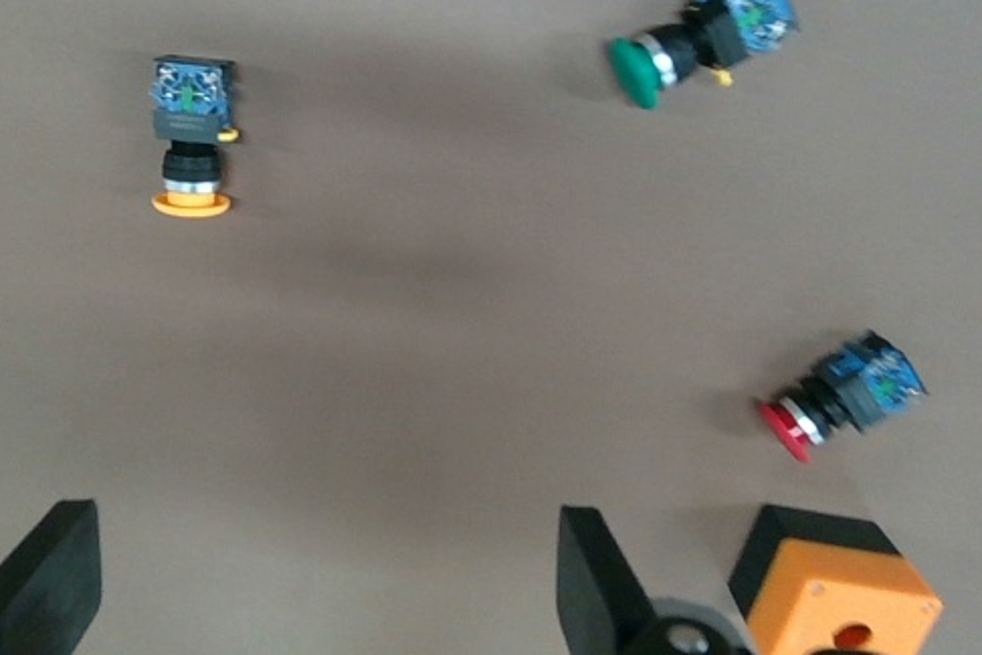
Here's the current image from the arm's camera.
To line up with the red button, the gripper should sidestep right.
The gripper backs away from the orange box at (837, 601) by moving to the left.
The orange box at (837, 601) is the target; the vertical direction the red button needs to travel in the image is down.
